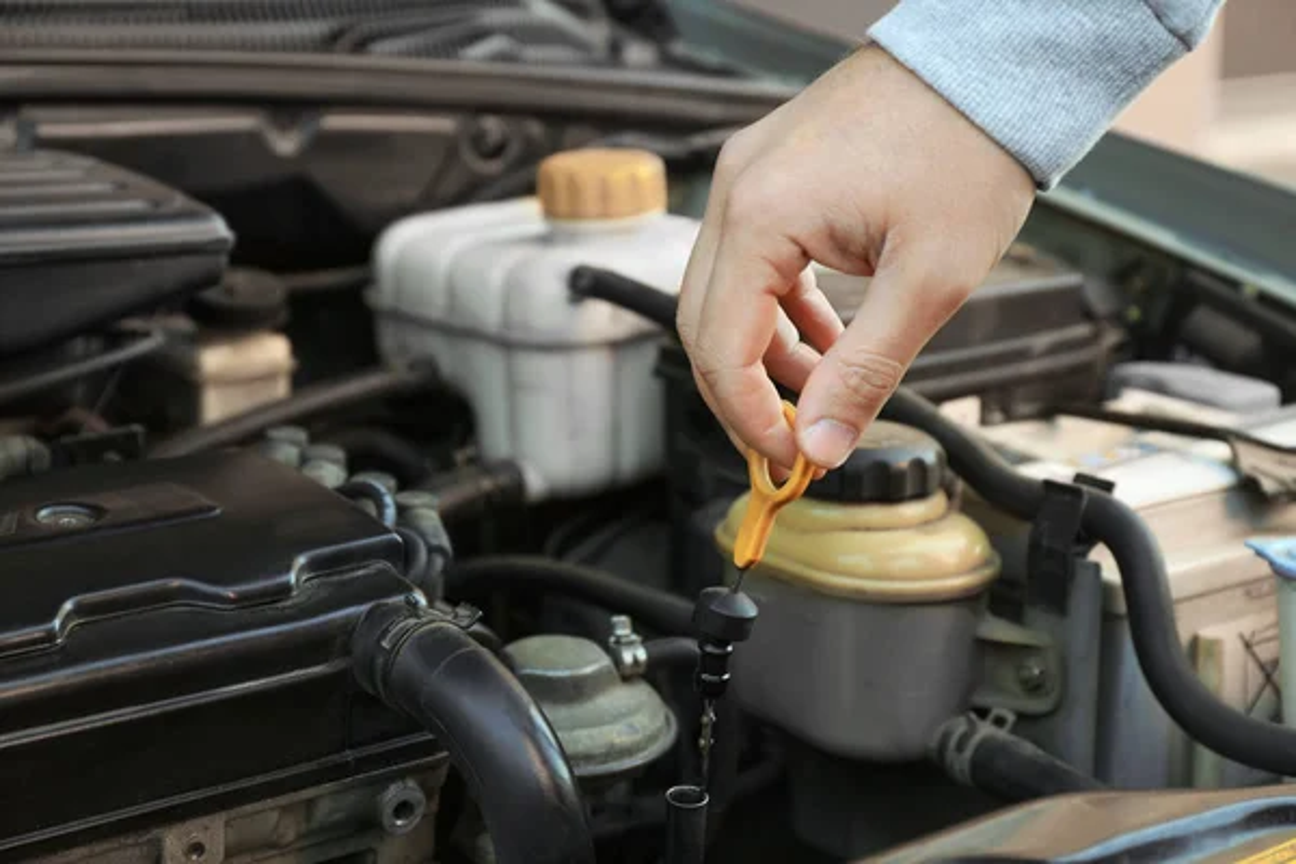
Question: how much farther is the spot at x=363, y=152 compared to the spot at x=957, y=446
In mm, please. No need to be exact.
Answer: 257 millimetres

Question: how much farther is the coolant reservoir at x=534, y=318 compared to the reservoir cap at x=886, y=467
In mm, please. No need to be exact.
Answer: 185 millimetres

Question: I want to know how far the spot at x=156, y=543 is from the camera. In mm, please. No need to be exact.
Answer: 932 millimetres

